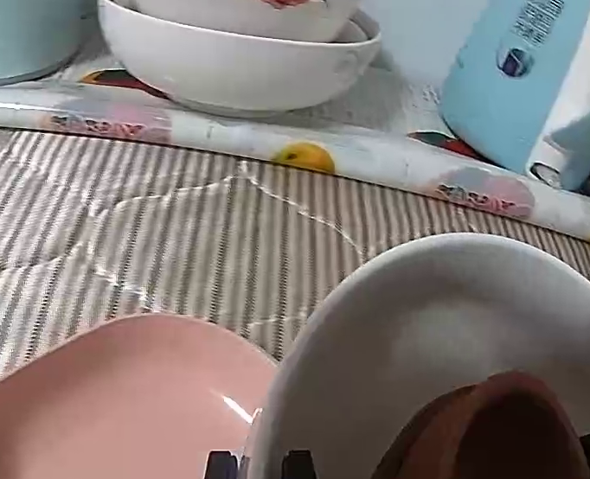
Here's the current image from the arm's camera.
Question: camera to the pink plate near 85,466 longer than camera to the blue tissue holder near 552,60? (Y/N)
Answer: N

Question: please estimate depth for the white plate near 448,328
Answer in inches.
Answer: 5.4

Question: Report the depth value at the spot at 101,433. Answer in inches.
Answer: 6.9

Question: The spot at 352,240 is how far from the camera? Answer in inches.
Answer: 12.1

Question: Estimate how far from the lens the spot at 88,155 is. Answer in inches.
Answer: 12.0

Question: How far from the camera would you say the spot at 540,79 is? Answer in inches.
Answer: 13.6

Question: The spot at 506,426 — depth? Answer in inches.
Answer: 4.7

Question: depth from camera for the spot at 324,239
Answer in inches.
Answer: 11.9

